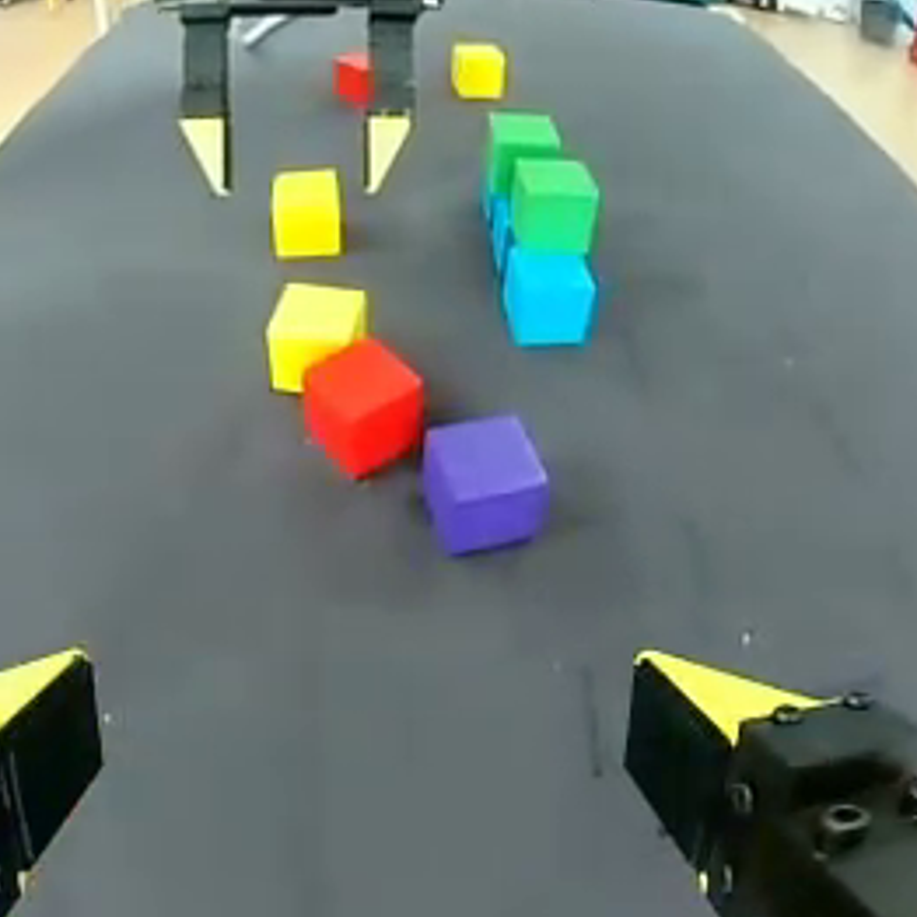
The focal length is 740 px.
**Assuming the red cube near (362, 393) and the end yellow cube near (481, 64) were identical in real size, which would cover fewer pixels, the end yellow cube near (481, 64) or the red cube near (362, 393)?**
the end yellow cube

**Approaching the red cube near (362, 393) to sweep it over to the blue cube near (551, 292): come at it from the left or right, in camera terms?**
left

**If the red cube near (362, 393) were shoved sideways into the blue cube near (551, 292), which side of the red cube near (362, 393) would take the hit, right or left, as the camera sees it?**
right

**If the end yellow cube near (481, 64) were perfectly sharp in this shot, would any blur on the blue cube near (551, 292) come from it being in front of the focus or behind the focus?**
in front of the focus

